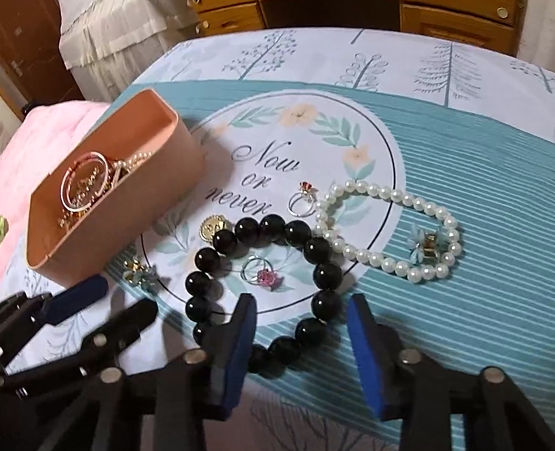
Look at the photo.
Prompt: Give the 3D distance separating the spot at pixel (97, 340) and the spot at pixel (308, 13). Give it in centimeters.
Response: Roughly 101.1cm.

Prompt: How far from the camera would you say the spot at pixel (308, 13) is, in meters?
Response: Close to 0.764m.

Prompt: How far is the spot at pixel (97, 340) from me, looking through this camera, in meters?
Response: The camera is 0.110m from the spot at pixel (97, 340).

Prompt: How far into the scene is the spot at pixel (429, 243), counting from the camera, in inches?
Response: It's 5.1in away.

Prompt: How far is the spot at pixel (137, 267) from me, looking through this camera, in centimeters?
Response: The spot at pixel (137, 267) sits about 17.3cm away.

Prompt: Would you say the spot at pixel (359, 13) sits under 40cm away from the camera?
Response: No.

